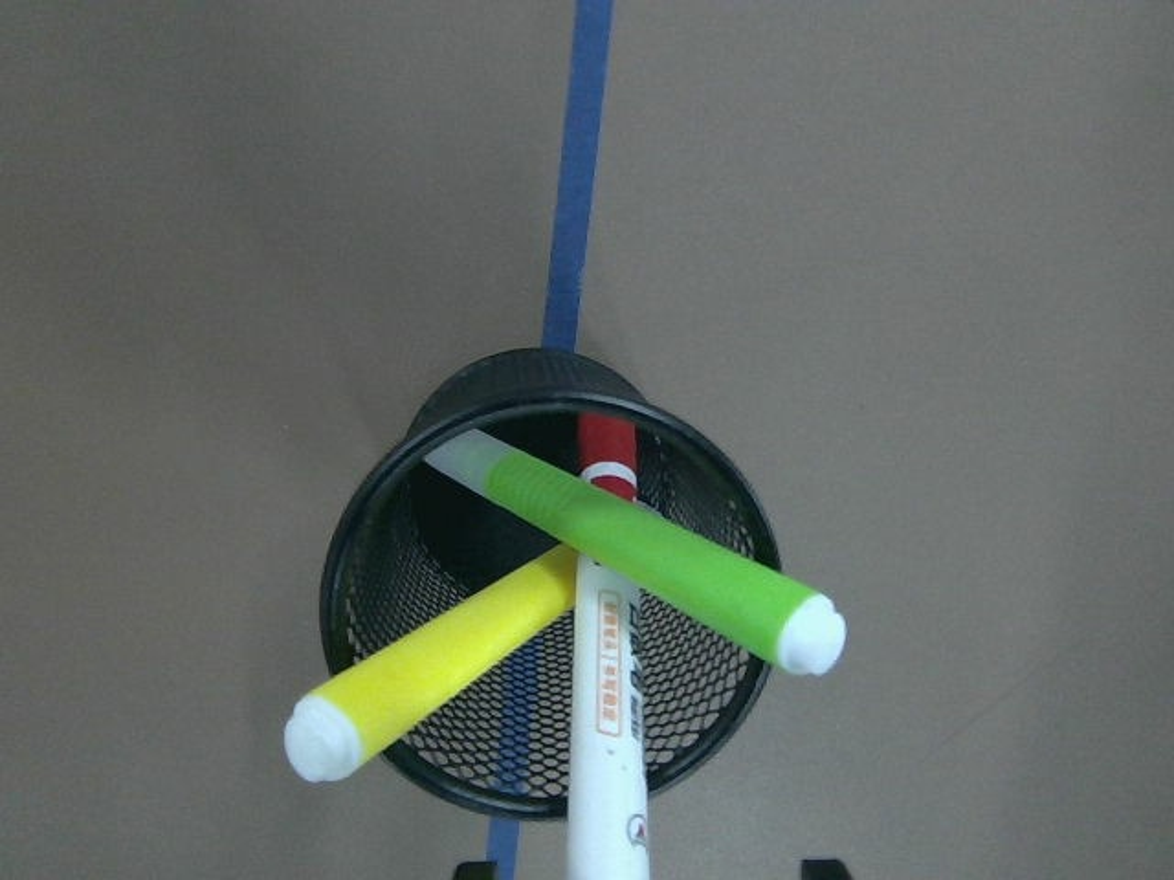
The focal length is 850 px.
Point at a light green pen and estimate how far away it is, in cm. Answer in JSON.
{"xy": [789, 624], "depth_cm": 13.4}
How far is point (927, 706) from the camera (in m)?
0.290
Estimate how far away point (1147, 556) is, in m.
0.285
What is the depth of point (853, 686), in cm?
28.6
